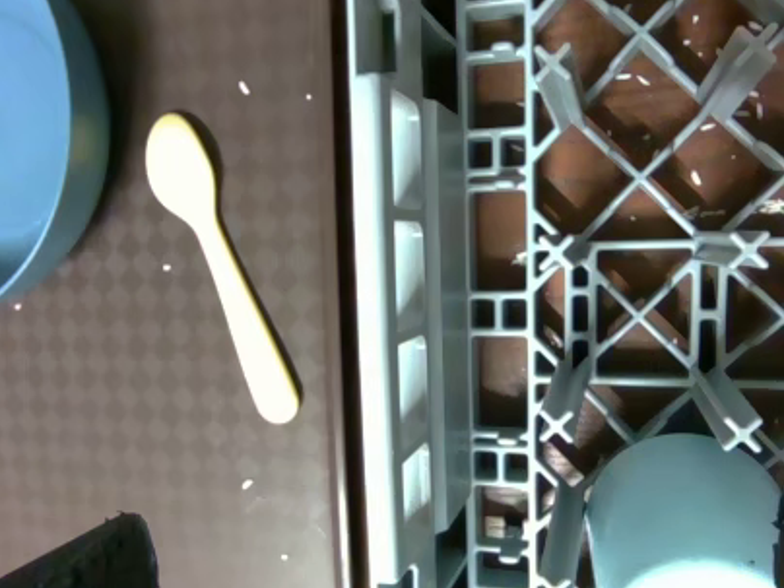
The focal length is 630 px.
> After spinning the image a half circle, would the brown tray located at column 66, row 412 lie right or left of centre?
right
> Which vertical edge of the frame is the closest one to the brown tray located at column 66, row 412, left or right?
left
